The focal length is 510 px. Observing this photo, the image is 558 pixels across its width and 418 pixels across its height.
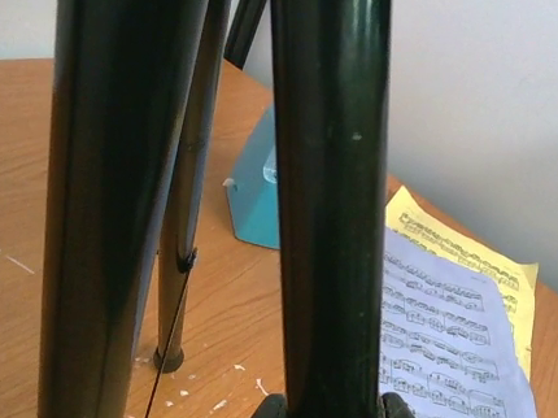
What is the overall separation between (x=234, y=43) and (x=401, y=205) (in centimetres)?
40.6

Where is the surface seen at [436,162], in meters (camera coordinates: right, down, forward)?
(0.224, -0.066, 0.711)

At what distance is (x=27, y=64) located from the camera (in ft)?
1.93

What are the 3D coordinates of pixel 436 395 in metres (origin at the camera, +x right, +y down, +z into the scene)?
(0.127, 0.151, 0.393)

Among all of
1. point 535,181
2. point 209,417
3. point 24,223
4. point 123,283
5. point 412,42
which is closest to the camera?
point 123,283

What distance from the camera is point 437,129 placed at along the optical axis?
0.70 m

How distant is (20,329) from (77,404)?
0.869 feet

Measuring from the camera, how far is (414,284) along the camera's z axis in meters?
0.51

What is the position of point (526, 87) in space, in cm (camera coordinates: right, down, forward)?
(31.0, -15.3, 61.9)

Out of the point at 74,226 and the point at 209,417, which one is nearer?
the point at 74,226

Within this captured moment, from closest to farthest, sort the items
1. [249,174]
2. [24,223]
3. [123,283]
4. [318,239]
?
[318,239]
[123,283]
[24,223]
[249,174]

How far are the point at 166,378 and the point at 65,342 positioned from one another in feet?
0.85

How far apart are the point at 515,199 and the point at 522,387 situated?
30.8cm

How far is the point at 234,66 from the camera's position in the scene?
2.670 feet

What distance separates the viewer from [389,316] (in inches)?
17.95

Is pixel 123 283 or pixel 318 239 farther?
pixel 123 283

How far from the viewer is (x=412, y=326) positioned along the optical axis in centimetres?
45.5

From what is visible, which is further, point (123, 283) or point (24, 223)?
point (24, 223)

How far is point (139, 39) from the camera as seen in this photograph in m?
0.07

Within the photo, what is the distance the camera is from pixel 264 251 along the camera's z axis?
1.545ft

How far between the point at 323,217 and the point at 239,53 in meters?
0.83

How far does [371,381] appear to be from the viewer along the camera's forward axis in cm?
6.6
